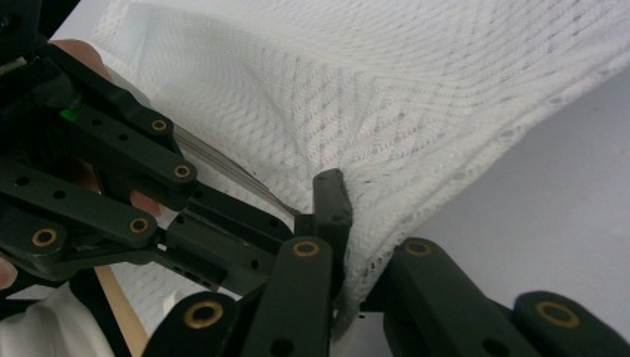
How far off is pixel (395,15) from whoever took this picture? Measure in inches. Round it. 6
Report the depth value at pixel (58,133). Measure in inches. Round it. 4
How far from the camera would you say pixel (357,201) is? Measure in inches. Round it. 4
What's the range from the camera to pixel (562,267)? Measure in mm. 102
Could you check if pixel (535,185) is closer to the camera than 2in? No.
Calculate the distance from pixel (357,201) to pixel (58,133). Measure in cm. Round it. 10
